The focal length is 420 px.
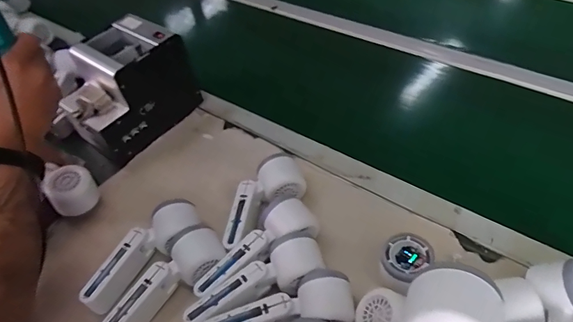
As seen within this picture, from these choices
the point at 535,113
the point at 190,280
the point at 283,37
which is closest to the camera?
the point at 190,280

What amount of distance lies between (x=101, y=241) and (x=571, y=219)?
25.81 inches

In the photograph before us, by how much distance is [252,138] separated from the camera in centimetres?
66.6

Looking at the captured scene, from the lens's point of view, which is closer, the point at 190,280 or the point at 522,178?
the point at 190,280

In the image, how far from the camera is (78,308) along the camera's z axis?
0.551 meters

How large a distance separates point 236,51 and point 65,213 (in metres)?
0.781

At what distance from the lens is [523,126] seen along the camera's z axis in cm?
61.0

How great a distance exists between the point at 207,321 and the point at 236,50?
92.6cm

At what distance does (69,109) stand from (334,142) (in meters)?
0.595

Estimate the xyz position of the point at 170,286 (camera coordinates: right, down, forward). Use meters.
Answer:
(-0.137, 0.149, 0.498)

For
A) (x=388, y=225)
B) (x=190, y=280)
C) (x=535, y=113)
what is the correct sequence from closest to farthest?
(x=190, y=280) → (x=388, y=225) → (x=535, y=113)

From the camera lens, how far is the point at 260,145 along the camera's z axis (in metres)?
0.655

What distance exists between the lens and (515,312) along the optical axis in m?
0.405

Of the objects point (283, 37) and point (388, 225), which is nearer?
point (388, 225)

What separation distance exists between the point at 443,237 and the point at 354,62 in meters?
0.921

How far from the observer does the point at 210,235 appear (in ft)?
1.650

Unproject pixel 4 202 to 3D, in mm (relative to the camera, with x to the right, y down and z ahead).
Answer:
(-287, 43, 434)

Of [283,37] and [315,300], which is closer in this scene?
[315,300]

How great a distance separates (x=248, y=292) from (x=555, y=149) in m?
0.475

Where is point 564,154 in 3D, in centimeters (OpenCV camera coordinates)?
(39.6, -1.0, 58.4)

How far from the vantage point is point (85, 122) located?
0.605 metres

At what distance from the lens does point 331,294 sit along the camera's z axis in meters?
0.436

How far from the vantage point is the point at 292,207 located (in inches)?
20.13
